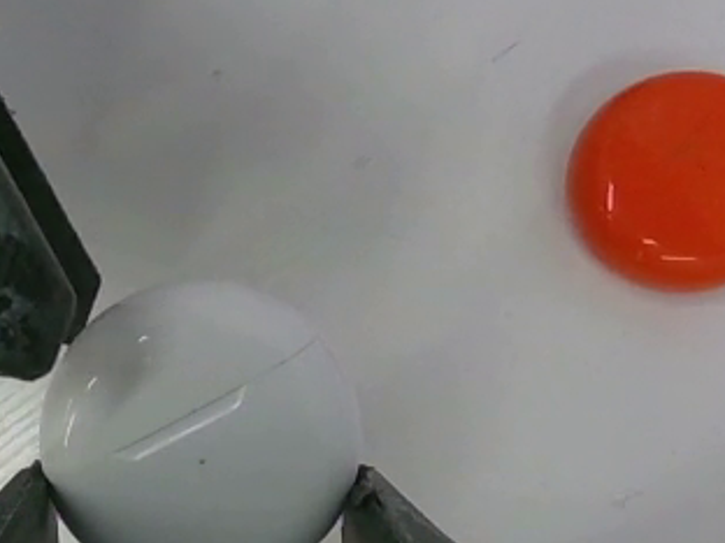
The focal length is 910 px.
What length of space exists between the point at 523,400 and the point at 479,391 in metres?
0.010

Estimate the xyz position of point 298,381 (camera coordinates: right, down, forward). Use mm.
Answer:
(-9, 16, 129)

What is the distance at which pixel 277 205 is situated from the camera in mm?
224

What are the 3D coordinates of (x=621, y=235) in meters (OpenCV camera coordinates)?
(0.055, -0.007, 0.208)

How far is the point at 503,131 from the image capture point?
23.0 centimetres

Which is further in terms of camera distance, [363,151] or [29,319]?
[363,151]

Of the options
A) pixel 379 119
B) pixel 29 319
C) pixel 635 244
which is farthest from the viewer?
pixel 379 119

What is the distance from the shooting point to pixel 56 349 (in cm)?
10.7

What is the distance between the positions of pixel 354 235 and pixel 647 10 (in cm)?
8.9

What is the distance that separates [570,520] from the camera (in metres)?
0.210

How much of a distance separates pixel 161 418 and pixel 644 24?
167 millimetres

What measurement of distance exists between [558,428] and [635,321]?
31 millimetres

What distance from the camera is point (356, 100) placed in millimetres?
231

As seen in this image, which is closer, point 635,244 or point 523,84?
point 635,244

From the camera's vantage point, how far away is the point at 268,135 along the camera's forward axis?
0.228 metres

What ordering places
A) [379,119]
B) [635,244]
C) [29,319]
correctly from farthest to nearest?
[379,119] > [635,244] > [29,319]

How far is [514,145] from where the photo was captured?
23.0 centimetres

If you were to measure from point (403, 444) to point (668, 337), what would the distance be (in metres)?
0.065

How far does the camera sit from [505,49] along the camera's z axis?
235mm

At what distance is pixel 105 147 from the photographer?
0.740ft

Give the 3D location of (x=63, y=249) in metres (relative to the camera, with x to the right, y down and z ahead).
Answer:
(-0.052, -0.004, 0.155)

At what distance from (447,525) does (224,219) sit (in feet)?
0.295

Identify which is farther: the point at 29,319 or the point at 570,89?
the point at 570,89
